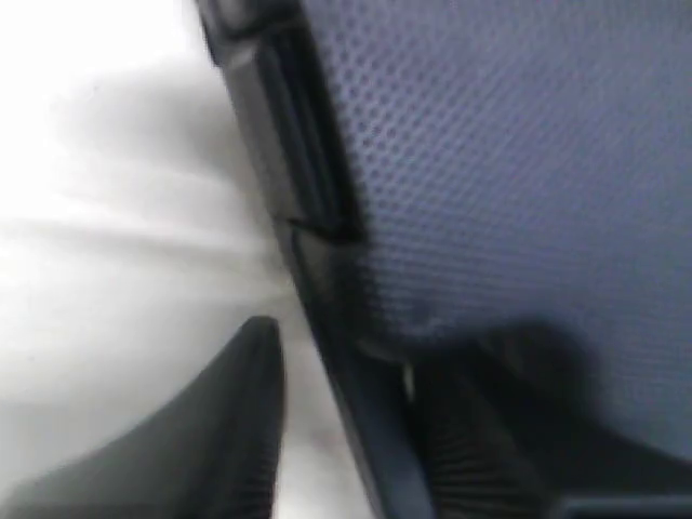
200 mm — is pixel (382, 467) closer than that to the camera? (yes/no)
yes
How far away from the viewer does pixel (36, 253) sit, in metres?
0.121 m
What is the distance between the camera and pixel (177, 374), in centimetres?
13.6 cm
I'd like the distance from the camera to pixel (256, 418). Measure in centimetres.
10.3 cm
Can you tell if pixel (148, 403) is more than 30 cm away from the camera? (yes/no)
no
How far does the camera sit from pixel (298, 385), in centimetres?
14.7 cm
